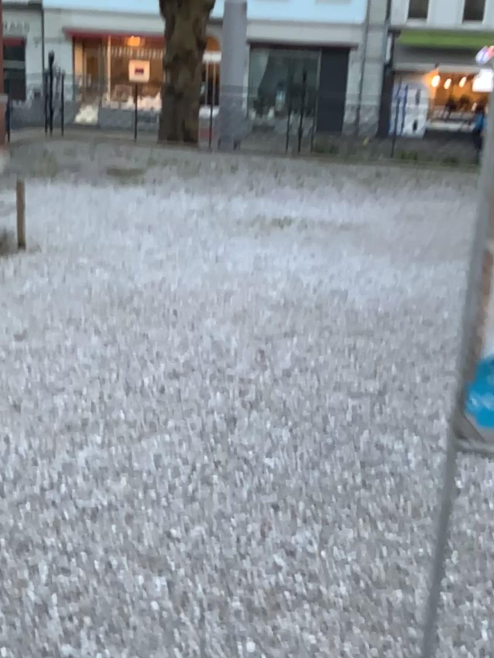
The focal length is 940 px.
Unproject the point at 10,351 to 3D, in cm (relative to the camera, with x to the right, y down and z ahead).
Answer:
(-126, 12, 500)

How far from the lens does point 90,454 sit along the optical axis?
3759mm

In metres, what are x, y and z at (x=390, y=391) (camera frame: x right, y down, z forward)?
(0.71, 0.31, 4.62)

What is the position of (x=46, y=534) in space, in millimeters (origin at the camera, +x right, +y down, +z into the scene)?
(-659, 676, 3104)

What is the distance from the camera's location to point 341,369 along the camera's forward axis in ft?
16.1

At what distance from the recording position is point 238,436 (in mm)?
4004

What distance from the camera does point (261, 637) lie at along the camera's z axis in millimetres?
2612

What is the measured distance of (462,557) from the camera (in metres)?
3.10

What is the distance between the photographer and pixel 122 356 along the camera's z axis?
499cm

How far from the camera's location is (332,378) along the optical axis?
15.7ft

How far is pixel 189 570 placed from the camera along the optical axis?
2.93 metres

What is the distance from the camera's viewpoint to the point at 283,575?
2936 mm
